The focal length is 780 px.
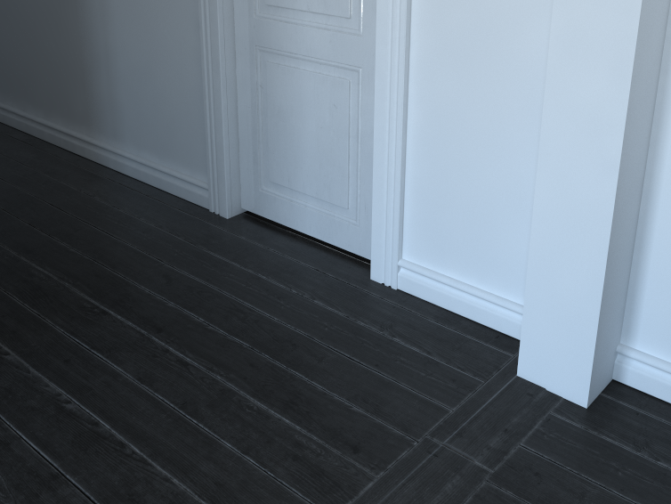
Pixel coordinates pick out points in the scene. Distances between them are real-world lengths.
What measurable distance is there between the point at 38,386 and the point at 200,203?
1.32 m

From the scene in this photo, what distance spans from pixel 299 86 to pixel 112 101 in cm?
125

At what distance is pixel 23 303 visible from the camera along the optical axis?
2803 millimetres

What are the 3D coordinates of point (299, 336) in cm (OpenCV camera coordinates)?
(-12, 27, 263)

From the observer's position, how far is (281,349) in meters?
2.56

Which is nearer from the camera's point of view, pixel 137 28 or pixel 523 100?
pixel 523 100

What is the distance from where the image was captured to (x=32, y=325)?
2680mm

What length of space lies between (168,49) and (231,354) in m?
1.51

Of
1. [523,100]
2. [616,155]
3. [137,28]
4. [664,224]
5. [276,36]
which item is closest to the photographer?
[616,155]

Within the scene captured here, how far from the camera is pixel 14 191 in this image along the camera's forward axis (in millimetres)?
3693

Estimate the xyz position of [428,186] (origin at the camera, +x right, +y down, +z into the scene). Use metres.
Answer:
(0.32, -0.22, 2.66)

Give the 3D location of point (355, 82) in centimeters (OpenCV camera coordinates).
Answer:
(7, -61, 279)

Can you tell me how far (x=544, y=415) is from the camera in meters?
2.28

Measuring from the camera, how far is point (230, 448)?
2.17 meters

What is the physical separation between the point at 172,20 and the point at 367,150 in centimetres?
110

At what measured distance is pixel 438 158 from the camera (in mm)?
2588

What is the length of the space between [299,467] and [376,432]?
9.6 inches

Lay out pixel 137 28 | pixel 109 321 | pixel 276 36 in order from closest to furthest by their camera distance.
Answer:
pixel 109 321 → pixel 276 36 → pixel 137 28

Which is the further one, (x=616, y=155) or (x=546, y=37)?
(x=546, y=37)

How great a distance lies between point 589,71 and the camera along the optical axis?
193 cm

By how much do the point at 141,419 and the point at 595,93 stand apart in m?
1.50

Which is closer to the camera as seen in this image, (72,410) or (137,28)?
(72,410)

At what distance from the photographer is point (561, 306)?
2239 millimetres
